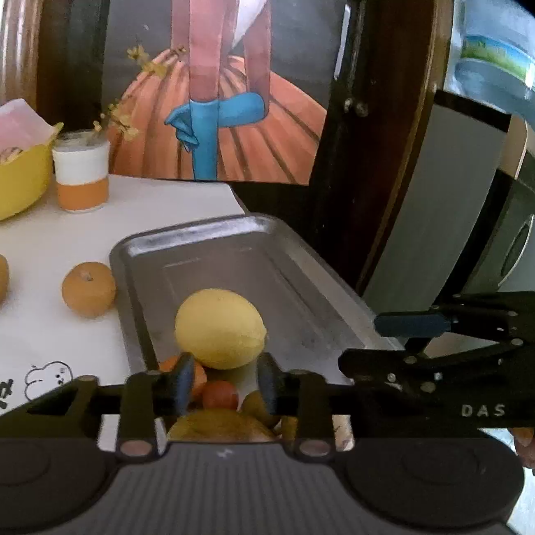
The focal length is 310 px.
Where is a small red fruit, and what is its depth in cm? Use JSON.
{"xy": [220, 396], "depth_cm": 18.4}
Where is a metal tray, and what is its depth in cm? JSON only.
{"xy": [306, 283], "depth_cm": 30.1}
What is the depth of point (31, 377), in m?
0.19
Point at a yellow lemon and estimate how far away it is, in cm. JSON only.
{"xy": [222, 329], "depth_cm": 19.5}
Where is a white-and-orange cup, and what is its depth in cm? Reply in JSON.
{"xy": [82, 177], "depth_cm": 36.1}
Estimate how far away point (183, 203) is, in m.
0.45
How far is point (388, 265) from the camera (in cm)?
75.9
